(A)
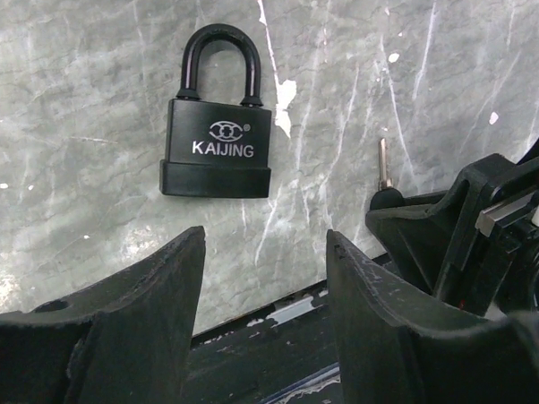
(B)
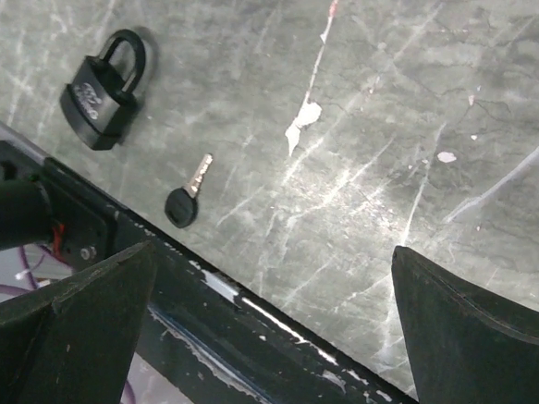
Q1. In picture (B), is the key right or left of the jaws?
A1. left

